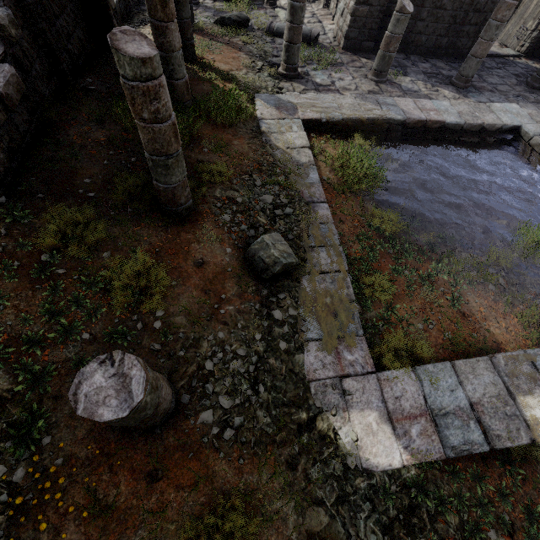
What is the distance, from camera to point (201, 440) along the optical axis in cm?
340

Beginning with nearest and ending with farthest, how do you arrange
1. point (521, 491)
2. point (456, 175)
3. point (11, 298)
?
point (11, 298) → point (521, 491) → point (456, 175)

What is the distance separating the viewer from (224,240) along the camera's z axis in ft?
16.7

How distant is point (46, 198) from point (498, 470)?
26.4ft

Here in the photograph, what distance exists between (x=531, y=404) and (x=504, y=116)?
9.42 m

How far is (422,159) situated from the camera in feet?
27.3

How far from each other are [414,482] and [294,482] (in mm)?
1660

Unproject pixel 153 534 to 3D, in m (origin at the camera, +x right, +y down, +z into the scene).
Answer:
(-1.20, 2.71, 2.77)

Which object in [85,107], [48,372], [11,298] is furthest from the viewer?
[85,107]

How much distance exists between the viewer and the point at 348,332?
466cm

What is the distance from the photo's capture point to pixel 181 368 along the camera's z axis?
3799 millimetres

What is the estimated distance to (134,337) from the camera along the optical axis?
378 cm

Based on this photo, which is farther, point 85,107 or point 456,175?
point 456,175

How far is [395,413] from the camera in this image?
405cm

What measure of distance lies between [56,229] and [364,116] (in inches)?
328

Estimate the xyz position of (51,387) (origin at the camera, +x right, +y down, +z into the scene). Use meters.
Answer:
(-2.61, 1.40, 3.21)

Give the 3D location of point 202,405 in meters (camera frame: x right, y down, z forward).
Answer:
(-0.91, 1.81, 3.61)

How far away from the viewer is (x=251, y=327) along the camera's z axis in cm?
430

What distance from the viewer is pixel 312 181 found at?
6672mm

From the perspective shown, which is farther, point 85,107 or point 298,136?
point 298,136

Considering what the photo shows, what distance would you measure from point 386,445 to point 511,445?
182 centimetres

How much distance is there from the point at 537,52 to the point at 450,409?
17993 mm
